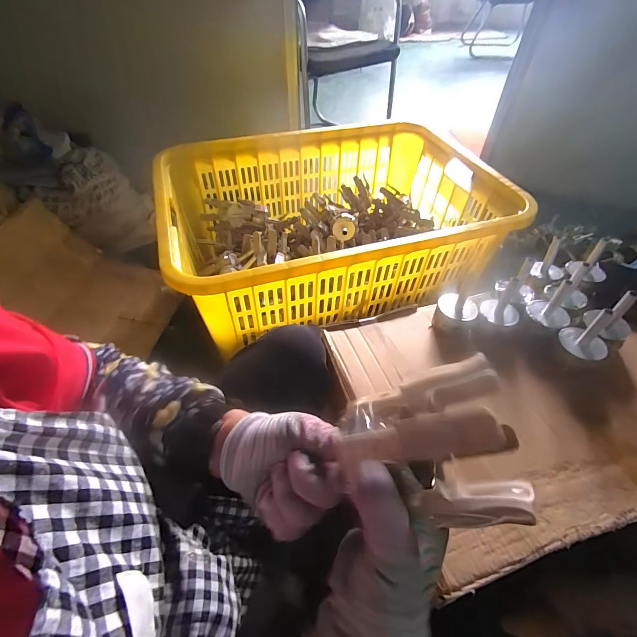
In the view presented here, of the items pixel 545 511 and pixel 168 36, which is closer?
pixel 545 511

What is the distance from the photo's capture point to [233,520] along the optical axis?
43.0 centimetres

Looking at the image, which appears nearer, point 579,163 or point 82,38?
point 82,38

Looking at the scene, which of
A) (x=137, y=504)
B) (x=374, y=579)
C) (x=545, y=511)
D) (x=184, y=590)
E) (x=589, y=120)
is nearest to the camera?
(x=374, y=579)

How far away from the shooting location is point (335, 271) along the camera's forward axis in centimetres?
69.4

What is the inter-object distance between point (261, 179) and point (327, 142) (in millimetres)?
224

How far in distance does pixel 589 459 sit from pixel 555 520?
0.11 meters

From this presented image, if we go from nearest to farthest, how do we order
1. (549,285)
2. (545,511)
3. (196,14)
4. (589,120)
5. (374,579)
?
(374,579), (545,511), (549,285), (196,14), (589,120)

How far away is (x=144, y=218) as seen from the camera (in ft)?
4.01

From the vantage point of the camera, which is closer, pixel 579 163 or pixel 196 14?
pixel 196 14

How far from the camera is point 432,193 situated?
3.558 feet

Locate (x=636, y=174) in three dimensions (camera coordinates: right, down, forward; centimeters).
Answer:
(152.6, -68.9, 165.6)

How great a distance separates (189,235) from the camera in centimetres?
99.5

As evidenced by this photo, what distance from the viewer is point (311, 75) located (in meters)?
1.31

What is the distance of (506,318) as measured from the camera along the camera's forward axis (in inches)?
21.15

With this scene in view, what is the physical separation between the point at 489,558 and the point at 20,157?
4.794 ft

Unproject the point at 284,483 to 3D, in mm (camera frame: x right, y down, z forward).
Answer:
(-25, 121, 254)

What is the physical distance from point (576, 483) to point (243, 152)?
3.264 ft

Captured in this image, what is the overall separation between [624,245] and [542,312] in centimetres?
110.7

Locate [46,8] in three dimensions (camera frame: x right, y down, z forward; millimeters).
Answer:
(-906, -1032, 1148)

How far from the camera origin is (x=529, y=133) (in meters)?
1.75

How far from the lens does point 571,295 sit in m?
0.56

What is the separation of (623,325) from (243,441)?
1.951ft
